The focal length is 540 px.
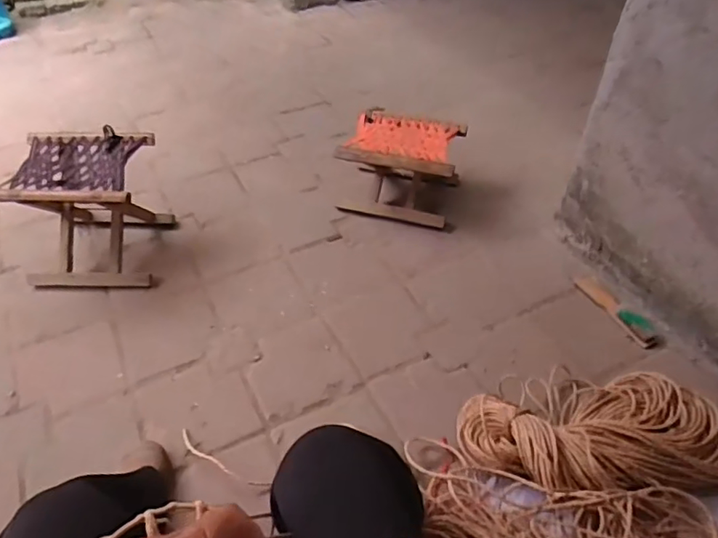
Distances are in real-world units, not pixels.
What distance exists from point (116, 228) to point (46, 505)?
898 millimetres

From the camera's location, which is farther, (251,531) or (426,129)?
(426,129)

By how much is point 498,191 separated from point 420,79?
0.736 m

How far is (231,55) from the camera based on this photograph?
227.8 cm

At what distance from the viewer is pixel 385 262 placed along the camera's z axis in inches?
52.18

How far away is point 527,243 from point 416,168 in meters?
0.353

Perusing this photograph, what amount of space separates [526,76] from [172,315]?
5.102 ft

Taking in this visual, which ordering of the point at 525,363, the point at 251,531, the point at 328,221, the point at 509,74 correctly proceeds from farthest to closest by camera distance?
the point at 509,74, the point at 328,221, the point at 525,363, the point at 251,531

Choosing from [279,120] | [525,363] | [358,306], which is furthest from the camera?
[279,120]

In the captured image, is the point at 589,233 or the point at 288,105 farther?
the point at 288,105

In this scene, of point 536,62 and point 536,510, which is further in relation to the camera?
point 536,62

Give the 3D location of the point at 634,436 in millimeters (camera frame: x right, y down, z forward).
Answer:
(463, 282, 916)

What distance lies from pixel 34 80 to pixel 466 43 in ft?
5.692

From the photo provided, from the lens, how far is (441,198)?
1.486 metres

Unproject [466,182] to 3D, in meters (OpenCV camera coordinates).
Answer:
(0.325, -0.262, 1.643)

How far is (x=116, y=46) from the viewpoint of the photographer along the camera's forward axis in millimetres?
2327

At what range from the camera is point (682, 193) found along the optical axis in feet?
3.448

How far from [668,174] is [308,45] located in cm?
170.5

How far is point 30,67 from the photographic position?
2175 millimetres

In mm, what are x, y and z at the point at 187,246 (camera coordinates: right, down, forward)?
(-437, -58, 1369)

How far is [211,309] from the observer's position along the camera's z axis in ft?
3.941

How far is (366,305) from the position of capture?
47.95 inches

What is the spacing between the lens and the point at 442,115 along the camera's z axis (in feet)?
6.337
